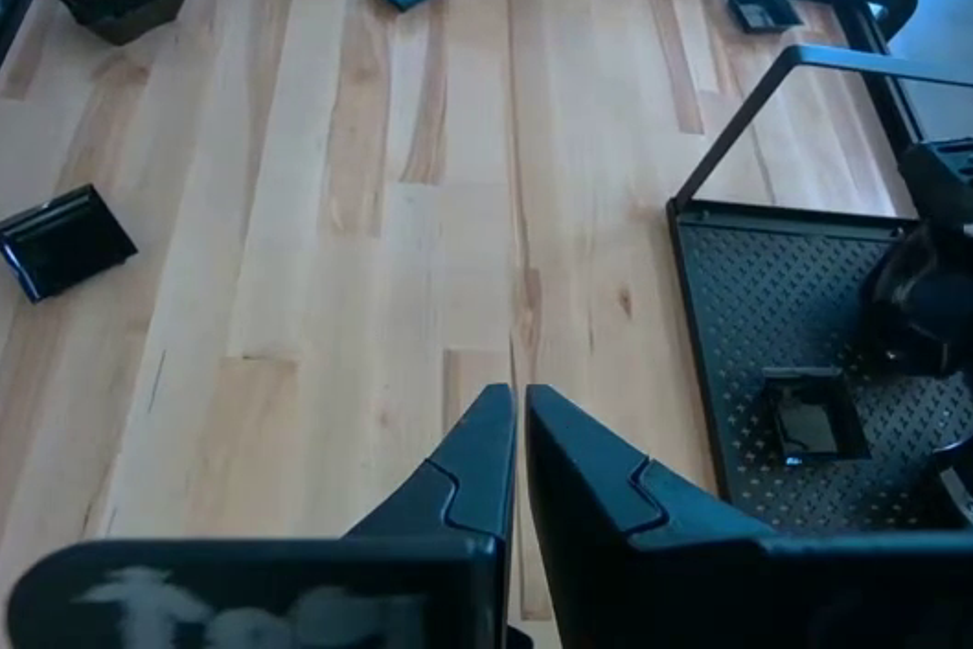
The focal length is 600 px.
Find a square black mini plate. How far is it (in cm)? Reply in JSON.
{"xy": [63, 241], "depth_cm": 35.5}
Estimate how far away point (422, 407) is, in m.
0.363
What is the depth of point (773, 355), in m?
0.417
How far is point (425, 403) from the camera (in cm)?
36.4
